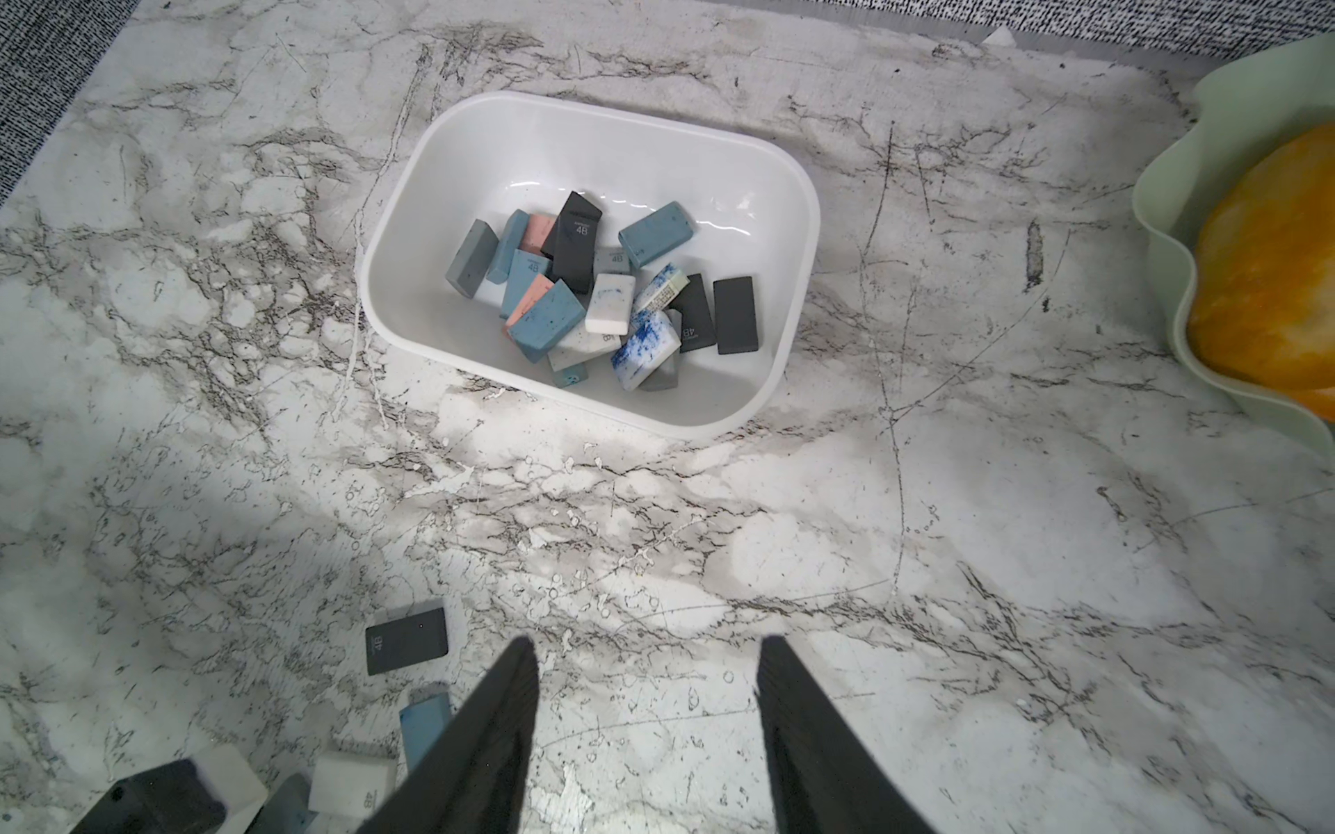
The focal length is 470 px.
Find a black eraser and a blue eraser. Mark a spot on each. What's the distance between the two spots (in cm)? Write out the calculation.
Black eraser: pixel (405, 641), depth ≈ 27.7 cm
Blue eraser: pixel (660, 233), depth ≈ 31.2 cm
Offset in the image plane ≈ 28.2 cm
Depth offset = 31.2 - 27.7 = 3.5 cm
Straight-line distance = √(offset in the image plane² + depth offset²) = √(28.2² + 3.5²) = 28.4 cm
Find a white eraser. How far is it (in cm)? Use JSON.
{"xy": [614, 288], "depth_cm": 29.4}
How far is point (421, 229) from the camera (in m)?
0.301
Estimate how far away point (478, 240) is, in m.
0.317
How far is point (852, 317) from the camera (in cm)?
30.0
